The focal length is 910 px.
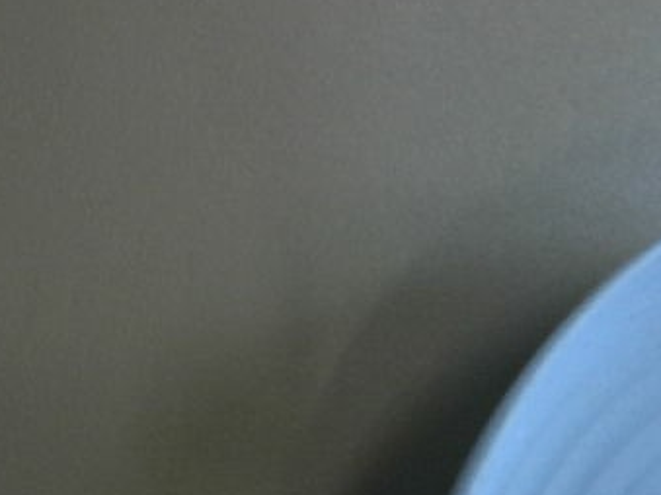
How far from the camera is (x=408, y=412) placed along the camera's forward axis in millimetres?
173

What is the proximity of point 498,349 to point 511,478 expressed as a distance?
2.7cm

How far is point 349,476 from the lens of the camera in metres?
0.17

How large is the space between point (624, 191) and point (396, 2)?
6.3 centimetres

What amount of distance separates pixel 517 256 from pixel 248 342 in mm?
59

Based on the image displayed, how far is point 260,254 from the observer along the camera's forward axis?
168 millimetres

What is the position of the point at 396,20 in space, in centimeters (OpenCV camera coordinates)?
(1.3, -4.5, 18.5)

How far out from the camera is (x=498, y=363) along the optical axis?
181 mm

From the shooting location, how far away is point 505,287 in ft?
0.60

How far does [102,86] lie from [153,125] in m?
0.01

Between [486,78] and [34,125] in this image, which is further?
[486,78]

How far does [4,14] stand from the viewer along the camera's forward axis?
6.27 inches

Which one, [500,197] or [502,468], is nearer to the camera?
[502,468]

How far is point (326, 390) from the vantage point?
6.62 inches

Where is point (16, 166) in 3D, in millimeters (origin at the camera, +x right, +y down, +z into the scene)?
(-53, -14, 156)

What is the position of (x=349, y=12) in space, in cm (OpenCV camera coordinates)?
(0.4, -4.5, 18.2)

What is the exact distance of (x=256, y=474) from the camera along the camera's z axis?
161 millimetres

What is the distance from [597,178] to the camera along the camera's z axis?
196mm

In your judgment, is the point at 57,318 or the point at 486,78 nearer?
the point at 57,318

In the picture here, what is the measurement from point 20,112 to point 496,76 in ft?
0.31

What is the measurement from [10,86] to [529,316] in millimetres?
107
